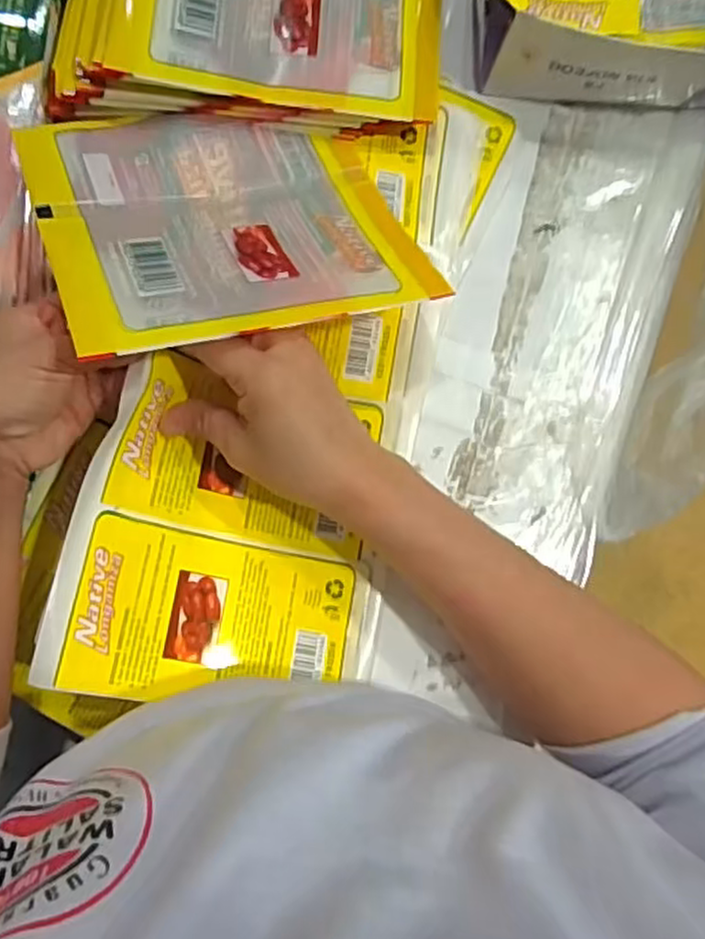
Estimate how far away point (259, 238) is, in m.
0.354
